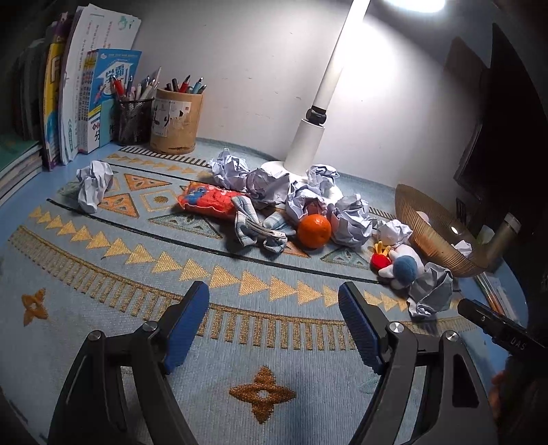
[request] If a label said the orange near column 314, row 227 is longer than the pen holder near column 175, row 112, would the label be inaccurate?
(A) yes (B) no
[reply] A
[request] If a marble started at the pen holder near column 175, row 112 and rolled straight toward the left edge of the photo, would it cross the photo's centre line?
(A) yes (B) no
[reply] B
